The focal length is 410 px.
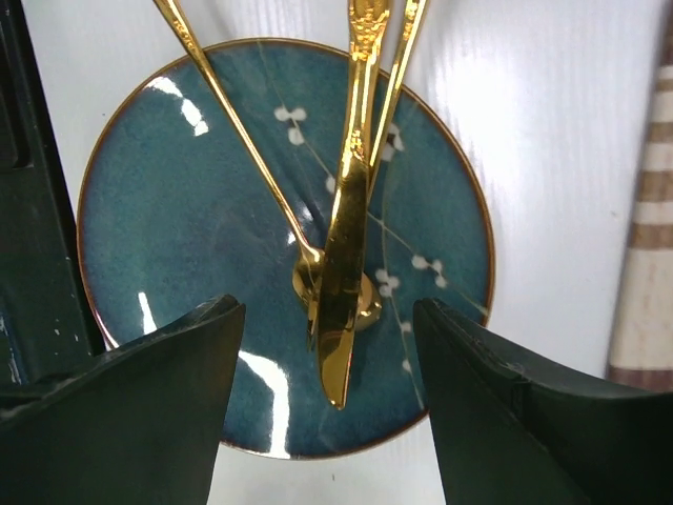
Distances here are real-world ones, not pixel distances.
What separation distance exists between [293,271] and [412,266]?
0.058m

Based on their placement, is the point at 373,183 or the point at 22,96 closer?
the point at 373,183

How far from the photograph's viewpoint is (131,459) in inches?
2.72

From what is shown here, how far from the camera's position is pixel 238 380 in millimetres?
233

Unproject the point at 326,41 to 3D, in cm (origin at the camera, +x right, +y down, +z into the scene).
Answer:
(-0.4, -9.8, 18.8)

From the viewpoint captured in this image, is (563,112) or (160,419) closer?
(160,419)

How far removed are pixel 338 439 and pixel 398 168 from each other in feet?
0.477

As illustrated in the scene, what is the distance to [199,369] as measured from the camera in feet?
0.333

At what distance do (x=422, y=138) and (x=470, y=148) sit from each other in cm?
3.5

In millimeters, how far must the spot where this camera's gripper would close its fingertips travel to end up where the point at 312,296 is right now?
47

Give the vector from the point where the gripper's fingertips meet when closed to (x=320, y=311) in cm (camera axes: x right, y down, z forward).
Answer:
(-0.5, 0.9, 4.2)

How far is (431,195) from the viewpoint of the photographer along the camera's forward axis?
0.594 feet

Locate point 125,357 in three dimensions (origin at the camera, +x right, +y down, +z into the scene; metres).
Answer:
(-0.043, 0.022, 0.084)

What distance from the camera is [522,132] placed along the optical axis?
18.6 centimetres

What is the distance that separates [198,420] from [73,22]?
0.223 meters

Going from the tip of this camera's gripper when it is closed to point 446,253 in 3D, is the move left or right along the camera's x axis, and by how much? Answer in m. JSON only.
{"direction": "right", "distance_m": 0.053}

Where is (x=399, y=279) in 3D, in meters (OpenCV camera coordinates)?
(0.032, 0.014, 0.205)

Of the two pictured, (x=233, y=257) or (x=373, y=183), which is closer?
(x=373, y=183)

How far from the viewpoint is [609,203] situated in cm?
18.8

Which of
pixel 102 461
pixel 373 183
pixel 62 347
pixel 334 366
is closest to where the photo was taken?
pixel 102 461

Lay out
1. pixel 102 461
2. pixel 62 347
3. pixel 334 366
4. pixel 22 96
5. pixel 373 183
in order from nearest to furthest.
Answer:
pixel 102 461
pixel 373 183
pixel 334 366
pixel 22 96
pixel 62 347

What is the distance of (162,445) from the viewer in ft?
0.266

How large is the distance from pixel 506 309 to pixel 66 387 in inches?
7.80

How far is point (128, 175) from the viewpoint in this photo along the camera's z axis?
20.7 cm

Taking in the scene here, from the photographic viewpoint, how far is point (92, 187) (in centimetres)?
20.7

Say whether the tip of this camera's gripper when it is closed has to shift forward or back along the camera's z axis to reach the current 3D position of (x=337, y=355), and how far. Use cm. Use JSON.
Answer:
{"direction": "forward", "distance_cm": 4.8}

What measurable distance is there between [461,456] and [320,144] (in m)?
0.141
